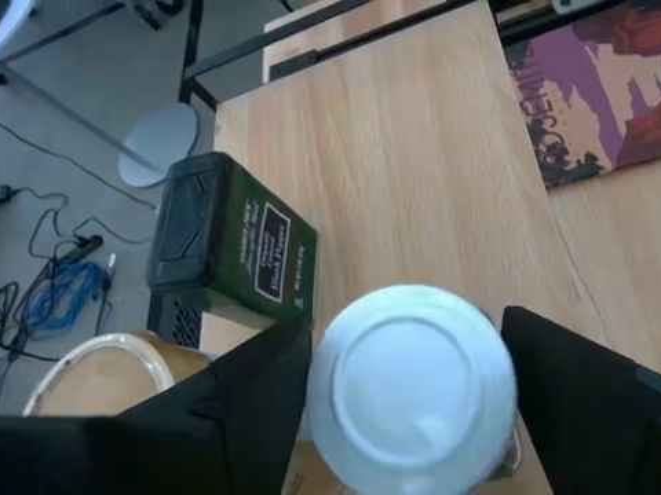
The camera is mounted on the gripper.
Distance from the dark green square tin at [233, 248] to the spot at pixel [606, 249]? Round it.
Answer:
0.27 m
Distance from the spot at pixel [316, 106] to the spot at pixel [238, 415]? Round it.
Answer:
0.25 m
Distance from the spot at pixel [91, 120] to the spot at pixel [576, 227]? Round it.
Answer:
2.35 m
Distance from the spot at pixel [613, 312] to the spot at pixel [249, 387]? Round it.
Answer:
0.31 m
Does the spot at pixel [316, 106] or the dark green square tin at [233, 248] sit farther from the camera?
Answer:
The spot at pixel [316, 106]
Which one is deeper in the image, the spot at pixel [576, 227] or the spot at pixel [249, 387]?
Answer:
The spot at pixel [576, 227]
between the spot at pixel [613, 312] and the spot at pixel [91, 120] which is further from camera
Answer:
The spot at pixel [91, 120]
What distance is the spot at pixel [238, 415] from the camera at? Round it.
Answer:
0.06 m
